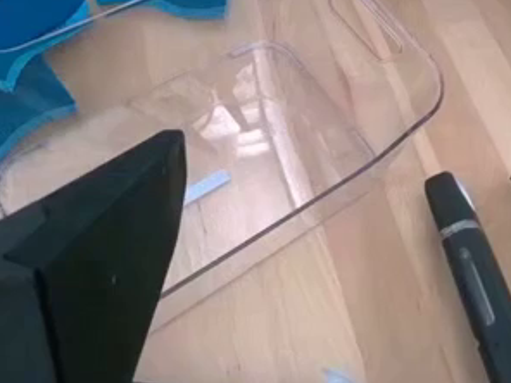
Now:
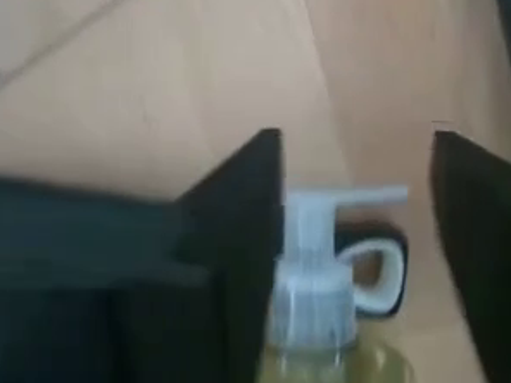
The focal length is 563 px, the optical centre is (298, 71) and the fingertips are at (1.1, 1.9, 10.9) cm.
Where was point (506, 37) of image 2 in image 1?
[465, 307]
